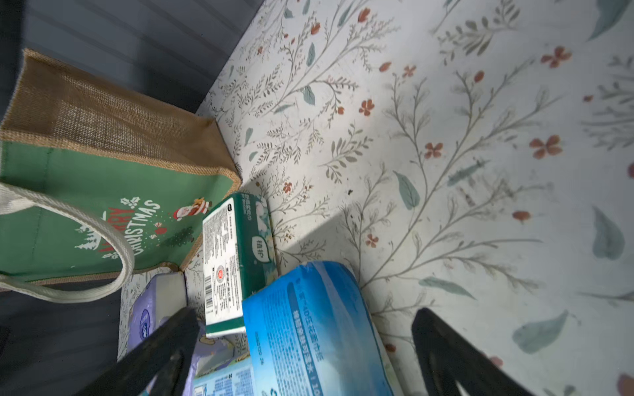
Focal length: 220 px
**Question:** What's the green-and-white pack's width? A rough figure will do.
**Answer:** around 91 mm

